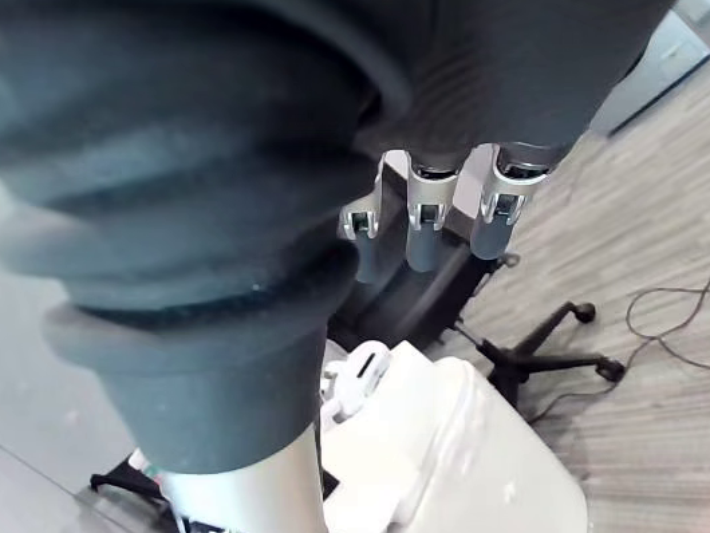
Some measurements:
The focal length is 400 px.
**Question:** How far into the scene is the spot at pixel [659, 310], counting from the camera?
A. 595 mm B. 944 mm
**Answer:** B.

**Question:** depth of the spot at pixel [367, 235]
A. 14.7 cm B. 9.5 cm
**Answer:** A.

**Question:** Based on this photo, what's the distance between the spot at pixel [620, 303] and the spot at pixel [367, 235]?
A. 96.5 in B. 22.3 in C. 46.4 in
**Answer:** C.

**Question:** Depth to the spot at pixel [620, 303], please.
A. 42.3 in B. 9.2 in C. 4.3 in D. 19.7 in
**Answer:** A.

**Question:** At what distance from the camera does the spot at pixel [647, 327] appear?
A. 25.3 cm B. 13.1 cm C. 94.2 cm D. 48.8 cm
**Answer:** C.

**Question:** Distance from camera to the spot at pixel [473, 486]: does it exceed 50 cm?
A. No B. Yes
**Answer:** B.

